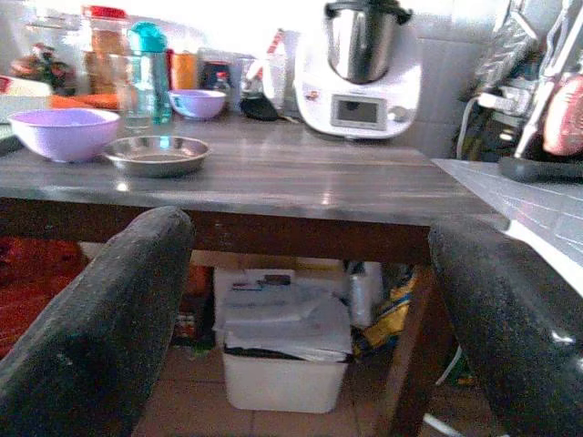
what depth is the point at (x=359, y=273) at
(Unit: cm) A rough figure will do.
110 centimeters.
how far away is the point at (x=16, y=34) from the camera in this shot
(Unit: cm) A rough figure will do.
103 centimeters.
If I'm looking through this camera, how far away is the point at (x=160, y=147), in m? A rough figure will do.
0.60 meters.
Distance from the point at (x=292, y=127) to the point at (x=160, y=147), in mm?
417 millimeters.
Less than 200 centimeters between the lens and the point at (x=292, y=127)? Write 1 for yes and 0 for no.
1
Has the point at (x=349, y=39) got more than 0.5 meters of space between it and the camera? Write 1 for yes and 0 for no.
1
